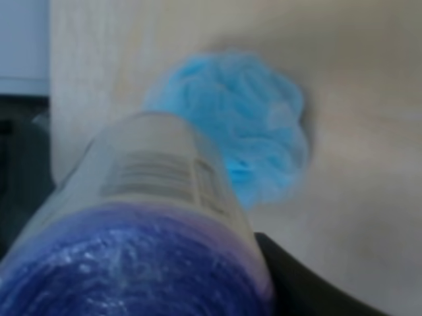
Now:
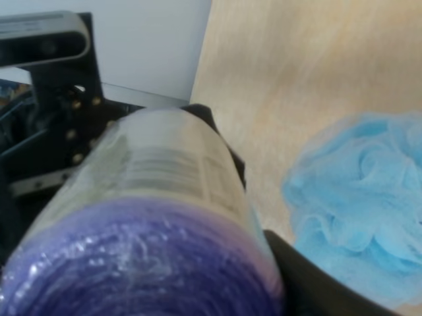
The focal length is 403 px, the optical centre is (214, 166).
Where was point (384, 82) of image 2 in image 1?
[213, 30]
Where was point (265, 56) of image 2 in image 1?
[113, 22]
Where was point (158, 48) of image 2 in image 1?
[8, 28]
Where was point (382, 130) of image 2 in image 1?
[202, 67]
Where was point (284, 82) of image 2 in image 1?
[135, 44]
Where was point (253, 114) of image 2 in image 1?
[114, 80]
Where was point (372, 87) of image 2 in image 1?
[205, 36]
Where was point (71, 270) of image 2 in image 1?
moved
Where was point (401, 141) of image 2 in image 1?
[217, 73]
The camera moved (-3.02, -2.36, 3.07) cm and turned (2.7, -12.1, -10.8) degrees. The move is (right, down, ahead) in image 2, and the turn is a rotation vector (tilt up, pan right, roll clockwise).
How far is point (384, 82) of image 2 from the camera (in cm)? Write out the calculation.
In image 1: (213, 30)
Lens distortion: small
Without the rotation = (213, 30) rotated by (-2.7, 12.1, 10.8) degrees = (323, 58)
Parallax in x = 323 - 384 = -61 px
Pixels from centre = 323 - 214 = 109 px
Depth = (focal length * move right - pixels from centre * move ahead) / parallax = (403 * (-3.02) - 109 * 3.07) / (-61) = (-1217.06 - 334.63) / (-61) = -1551.69 / (-61) = 25.4 cm
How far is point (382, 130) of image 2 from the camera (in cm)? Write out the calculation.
In image 1: (202, 67)
Lens distortion: small
Without the rotation = (202, 67) rotated by (-2.7, 12.1, 10.8) degrees = (304, 93)
Parallax in x = 304 - 382 = -78 px
Pixels from centre = 304 - 214 = 90 px
Depth = (focal length * move right - pixels from centre * move ahead) / parallax = (403 * (-3.02) - 90 * 3.07) / (-78) = (-1217.06 - 276.3) / (-78) = -1493.36 / (-78) = 19.1 cm
